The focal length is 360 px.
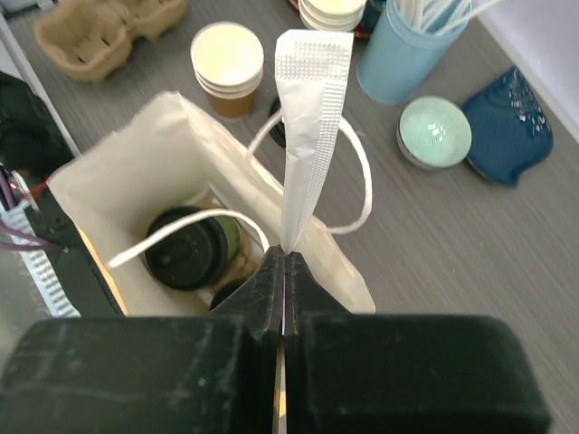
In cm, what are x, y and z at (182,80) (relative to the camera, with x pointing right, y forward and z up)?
(-16.8, 54.7, 21.2)

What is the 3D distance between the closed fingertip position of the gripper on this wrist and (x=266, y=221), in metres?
0.189

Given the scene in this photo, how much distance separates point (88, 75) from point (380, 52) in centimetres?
40.5

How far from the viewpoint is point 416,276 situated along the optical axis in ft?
1.697

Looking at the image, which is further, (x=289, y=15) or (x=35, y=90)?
(x=289, y=15)

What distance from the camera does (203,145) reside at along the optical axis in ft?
0.987

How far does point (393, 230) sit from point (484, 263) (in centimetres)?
14.8

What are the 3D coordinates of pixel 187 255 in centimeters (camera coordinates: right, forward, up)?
(-10.4, 35.8, -3.9)

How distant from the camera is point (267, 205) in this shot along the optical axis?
310mm

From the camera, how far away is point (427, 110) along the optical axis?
532mm

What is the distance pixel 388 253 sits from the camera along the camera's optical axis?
0.520 meters

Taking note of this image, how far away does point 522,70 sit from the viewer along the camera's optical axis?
63.0cm

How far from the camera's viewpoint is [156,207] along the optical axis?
1.255ft

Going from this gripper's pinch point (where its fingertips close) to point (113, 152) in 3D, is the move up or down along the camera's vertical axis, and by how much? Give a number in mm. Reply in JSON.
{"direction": "up", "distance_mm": 65}

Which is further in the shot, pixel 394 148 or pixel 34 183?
pixel 394 148

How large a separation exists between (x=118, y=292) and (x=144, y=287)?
0.061 metres

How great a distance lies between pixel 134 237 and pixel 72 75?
278 millimetres

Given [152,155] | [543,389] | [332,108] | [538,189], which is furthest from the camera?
[538,189]

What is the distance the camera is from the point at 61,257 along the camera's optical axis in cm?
46.5

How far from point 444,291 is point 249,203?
33.9 cm

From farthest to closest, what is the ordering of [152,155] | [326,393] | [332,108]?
[152,155] → [332,108] → [326,393]

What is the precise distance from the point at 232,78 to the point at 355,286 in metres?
0.305

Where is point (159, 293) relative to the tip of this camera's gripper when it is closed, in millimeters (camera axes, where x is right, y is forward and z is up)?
(-115, 168, -51)

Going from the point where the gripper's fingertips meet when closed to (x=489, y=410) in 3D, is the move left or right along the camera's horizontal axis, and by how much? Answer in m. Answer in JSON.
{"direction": "right", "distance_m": 0.020}

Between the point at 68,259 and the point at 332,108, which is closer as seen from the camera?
the point at 332,108

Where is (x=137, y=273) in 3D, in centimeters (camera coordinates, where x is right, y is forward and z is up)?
(-12.4, 28.4, -4.6)

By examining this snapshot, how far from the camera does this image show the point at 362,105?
0.570 meters
